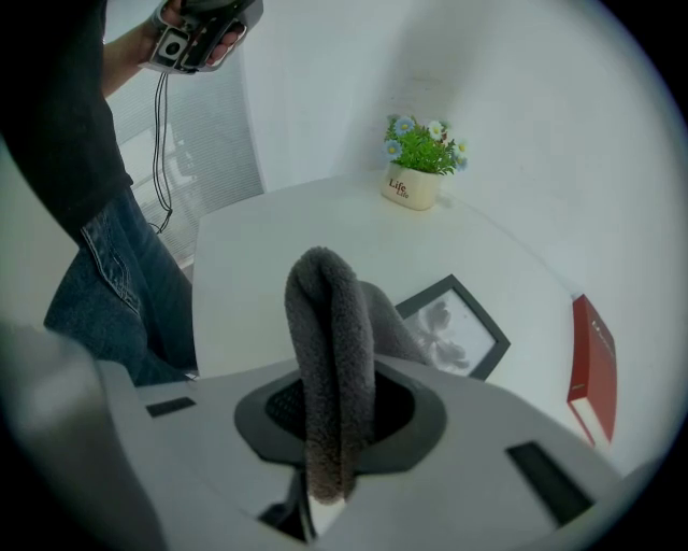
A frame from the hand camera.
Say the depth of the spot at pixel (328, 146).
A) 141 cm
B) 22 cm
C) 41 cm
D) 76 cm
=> D) 76 cm
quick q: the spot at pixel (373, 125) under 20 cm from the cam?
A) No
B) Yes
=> A) No
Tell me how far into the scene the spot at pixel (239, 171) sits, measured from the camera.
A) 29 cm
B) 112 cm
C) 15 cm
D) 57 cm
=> B) 112 cm
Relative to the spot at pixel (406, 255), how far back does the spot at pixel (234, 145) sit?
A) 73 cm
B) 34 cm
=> A) 73 cm
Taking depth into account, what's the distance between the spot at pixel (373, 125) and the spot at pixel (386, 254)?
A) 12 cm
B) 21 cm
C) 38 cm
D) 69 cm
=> D) 69 cm
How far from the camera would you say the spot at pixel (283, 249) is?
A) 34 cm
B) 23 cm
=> B) 23 cm
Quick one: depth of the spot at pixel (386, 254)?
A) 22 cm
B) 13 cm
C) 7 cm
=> A) 22 cm
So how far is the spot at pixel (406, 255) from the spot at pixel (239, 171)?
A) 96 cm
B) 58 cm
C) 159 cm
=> C) 159 cm
